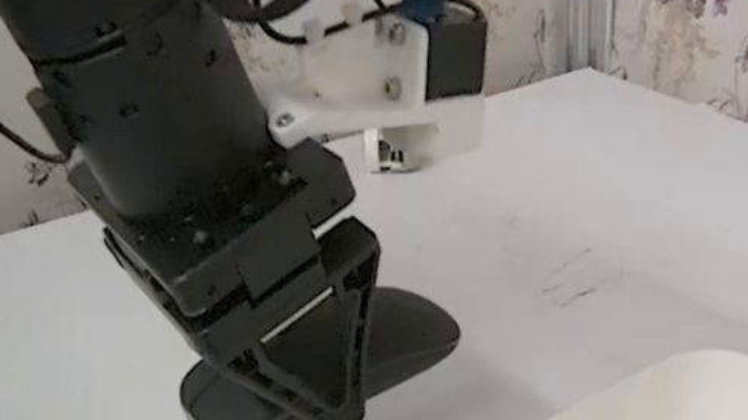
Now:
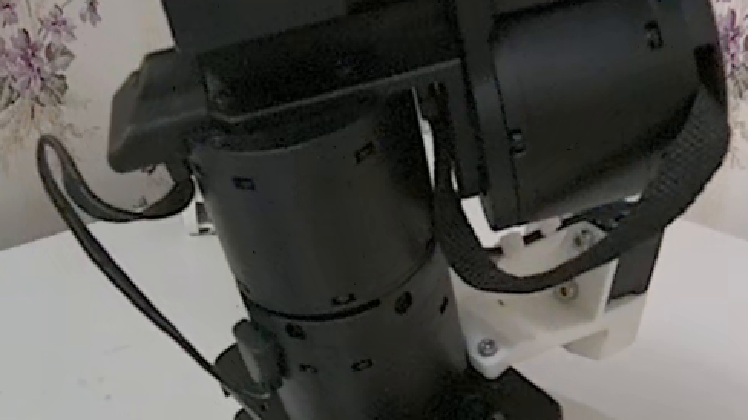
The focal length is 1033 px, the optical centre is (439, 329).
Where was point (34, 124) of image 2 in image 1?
hidden
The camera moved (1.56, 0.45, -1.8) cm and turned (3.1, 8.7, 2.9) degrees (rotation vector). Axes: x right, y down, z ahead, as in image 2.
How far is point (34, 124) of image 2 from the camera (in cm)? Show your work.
Match in image 1: hidden, so can't triangulate
Depth ≈ 75.9 cm
